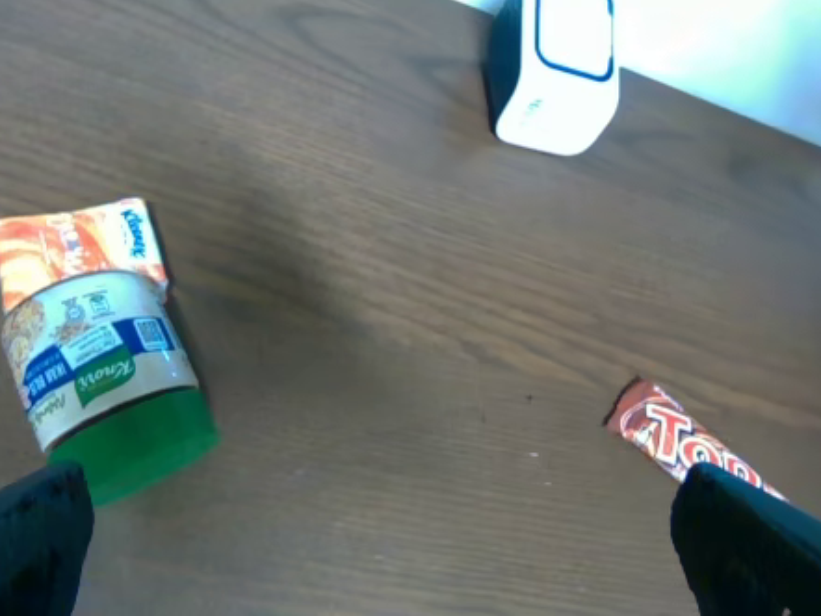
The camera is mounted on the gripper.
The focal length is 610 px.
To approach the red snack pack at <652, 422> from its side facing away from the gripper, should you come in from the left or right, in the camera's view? Right
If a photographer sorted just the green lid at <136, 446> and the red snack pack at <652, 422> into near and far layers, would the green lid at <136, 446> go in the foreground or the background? The foreground
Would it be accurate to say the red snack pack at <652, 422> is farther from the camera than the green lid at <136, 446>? Yes
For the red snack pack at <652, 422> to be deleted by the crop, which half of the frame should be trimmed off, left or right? Right
